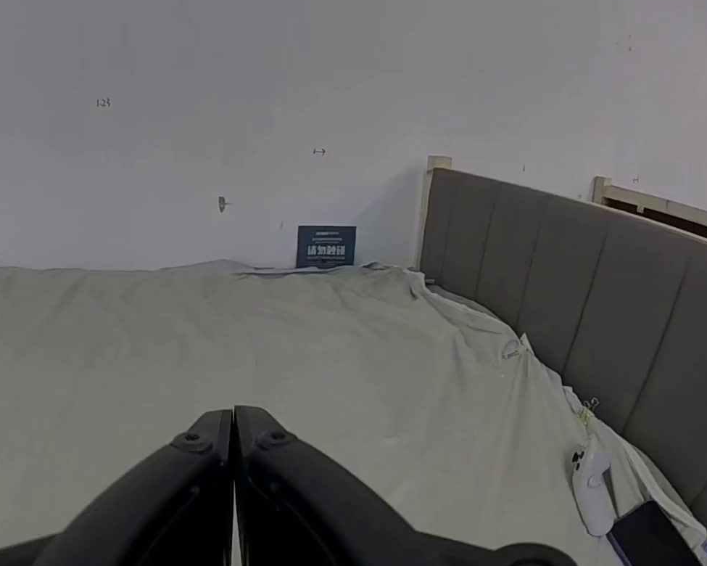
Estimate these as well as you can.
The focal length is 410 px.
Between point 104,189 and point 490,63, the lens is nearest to point 104,189.
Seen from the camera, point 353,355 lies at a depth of 28.2 in.
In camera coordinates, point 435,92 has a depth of 46.3 in.
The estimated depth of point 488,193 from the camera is 35.1 in.
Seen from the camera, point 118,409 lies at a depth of 19.3 in.
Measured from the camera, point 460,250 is 39.1 in away.
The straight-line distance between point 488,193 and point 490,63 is 24.1 in.
